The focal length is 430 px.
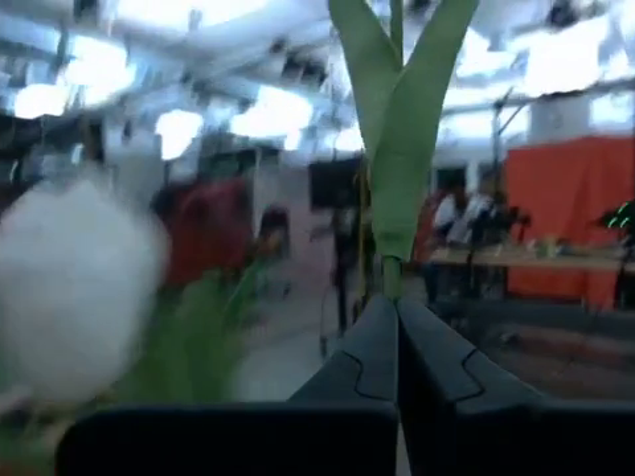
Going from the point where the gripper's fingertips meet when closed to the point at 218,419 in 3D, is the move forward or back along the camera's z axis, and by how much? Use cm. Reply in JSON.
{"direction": "back", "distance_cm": 7.2}

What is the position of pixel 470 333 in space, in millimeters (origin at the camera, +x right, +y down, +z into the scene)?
(988, 620, 2698)

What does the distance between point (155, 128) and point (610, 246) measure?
4.212 m

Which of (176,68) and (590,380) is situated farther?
(176,68)

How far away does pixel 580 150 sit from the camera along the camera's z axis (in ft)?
12.617

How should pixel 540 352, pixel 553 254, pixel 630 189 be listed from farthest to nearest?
1. pixel 630 189
2. pixel 540 352
3. pixel 553 254

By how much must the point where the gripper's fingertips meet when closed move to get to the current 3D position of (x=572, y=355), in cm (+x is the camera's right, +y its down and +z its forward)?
(159.2, 72.3, 246.9)

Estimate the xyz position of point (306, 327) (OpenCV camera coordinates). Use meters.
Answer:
(-0.088, 0.767, 3.713)

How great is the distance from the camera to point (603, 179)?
3.798 metres

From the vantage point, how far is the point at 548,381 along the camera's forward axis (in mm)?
2539

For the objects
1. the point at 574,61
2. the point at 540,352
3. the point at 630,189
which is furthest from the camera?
the point at 574,61

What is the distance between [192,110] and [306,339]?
8.939ft

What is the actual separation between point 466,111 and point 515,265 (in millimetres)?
2805

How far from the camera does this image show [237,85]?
181.30 inches

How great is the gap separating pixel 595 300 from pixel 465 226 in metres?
1.036

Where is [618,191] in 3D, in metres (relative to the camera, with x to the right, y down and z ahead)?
(2.811, -0.440, 3.769)

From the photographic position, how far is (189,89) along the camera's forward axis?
4.569 m

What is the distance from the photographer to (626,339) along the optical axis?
215.5 cm

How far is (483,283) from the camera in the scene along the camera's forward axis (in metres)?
2.746

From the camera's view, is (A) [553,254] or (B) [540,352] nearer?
(A) [553,254]

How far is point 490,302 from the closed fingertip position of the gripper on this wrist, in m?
2.661

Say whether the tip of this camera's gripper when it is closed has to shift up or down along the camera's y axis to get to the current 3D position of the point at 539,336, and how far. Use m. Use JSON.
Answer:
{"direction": "down", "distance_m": 0.623}

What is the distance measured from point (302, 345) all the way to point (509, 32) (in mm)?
3875

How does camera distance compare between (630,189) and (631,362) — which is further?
(630,189)

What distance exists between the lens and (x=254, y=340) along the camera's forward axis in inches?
136.77

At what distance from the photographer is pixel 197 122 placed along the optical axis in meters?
4.632

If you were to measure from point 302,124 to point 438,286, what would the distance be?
2.716 m
